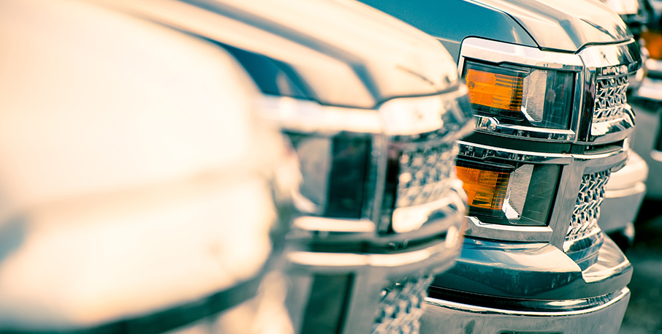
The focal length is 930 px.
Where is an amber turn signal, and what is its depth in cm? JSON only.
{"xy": [495, 89], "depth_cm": 236.8}
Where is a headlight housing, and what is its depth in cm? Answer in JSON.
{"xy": [521, 94], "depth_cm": 236.4}
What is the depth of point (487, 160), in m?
2.40
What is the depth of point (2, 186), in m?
1.40
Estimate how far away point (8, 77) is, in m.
1.47
